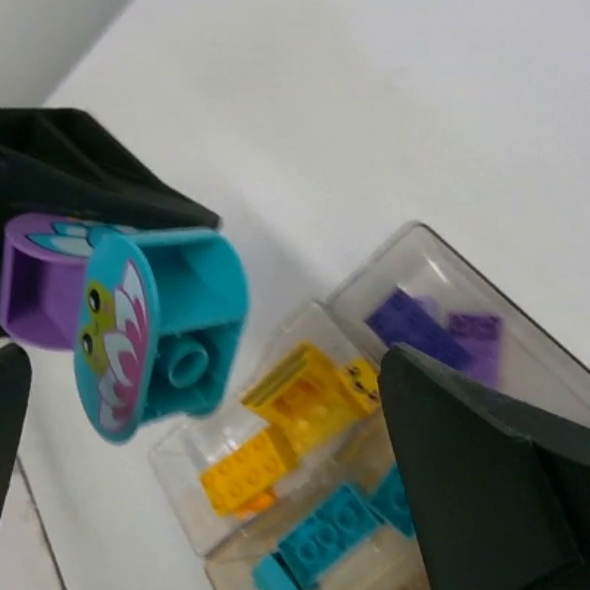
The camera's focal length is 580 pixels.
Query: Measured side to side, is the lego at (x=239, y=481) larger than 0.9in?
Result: yes
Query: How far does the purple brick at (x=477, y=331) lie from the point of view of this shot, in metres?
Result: ~0.345m
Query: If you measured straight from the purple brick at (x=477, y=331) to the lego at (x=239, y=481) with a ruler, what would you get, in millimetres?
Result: ~180mm
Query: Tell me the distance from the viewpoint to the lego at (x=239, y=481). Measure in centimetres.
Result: ~38.4cm
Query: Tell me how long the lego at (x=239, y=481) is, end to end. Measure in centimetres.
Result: ~6.4cm
